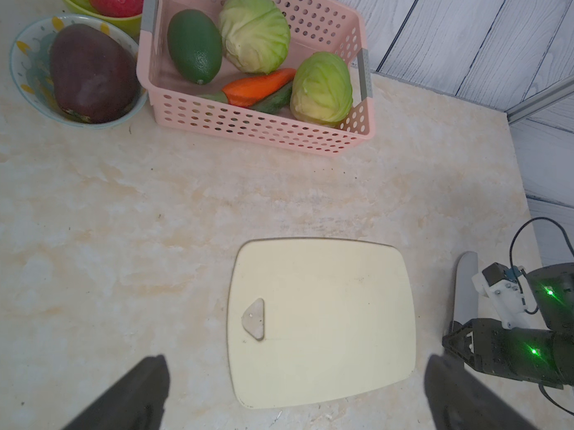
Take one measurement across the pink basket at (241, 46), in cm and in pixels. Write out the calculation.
Physical size ≈ 30.4 cm
Edge pixels: (141, 28), (369, 69)
Apparent size = √((369 - 141)² + (69 - 28)²) = 232 px
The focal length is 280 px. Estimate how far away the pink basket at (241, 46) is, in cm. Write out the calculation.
Depth = focal length × physical size / apparent size = 280 × 30.4 / 232 = 36.7 cm
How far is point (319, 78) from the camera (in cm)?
36.8
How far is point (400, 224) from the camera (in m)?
0.476
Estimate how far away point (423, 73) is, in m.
0.591
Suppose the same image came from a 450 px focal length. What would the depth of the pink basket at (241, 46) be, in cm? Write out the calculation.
Depth = focal length × physical size / apparent size = 450 × 30.4 / 232 = 59.0 cm
